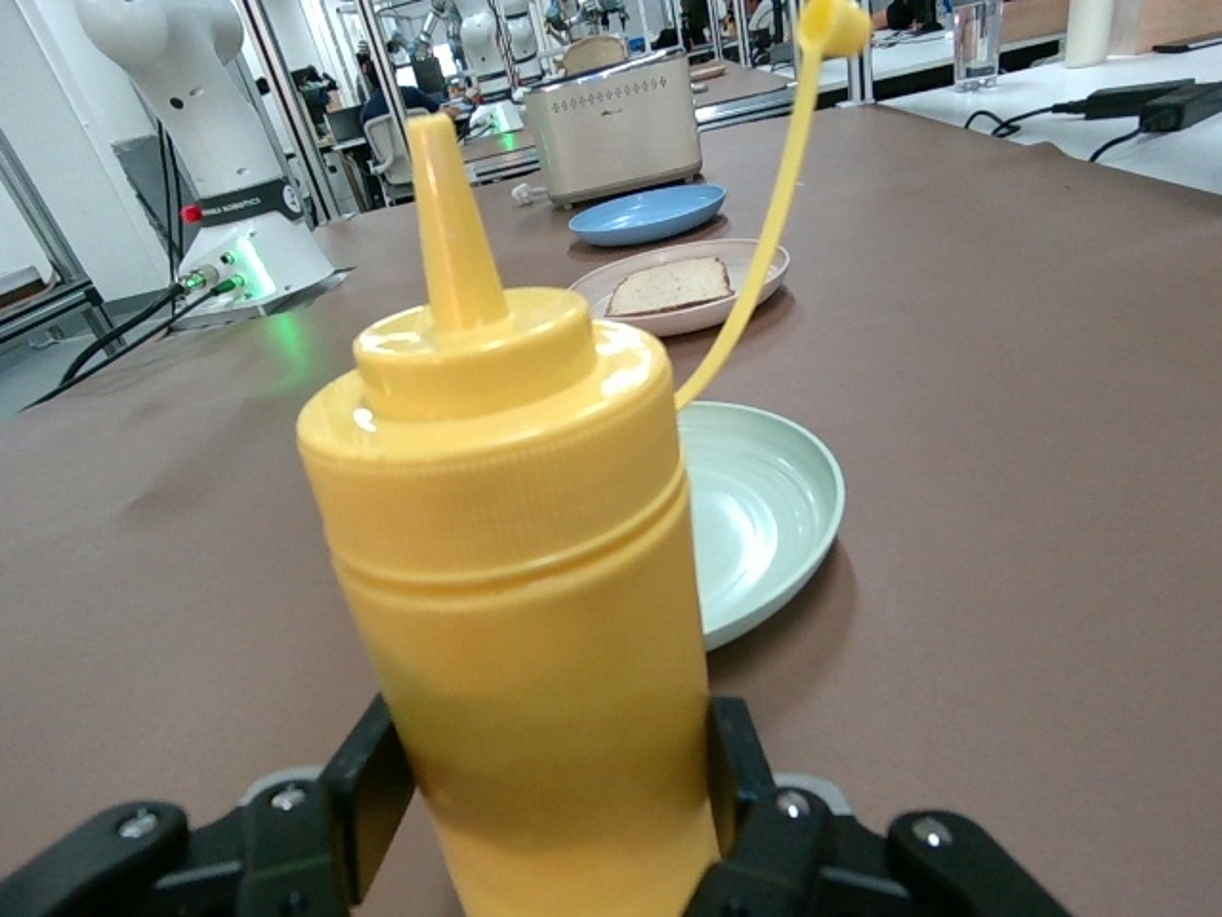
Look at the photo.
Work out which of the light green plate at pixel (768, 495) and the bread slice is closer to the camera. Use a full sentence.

Between the light green plate at pixel (768, 495) and the bread slice, the lens is nearest to the light green plate.

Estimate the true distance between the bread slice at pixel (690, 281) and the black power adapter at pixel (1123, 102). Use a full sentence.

Measured point to point, the bread slice at pixel (690, 281) and the black power adapter at pixel (1123, 102) are 670 mm apart.

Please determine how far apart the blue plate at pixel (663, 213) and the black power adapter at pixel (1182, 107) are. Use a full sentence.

The segment joining the blue plate at pixel (663, 213) and the black power adapter at pixel (1182, 107) has a length of 582 mm.

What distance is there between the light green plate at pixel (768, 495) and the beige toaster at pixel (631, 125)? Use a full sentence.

The distance of the light green plate at pixel (768, 495) from the beige toaster at pixel (631, 125) is about 918 mm.

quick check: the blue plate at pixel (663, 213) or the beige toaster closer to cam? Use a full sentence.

Of the blue plate at pixel (663, 213) and the beige toaster, the one in front from the camera's view is the blue plate.

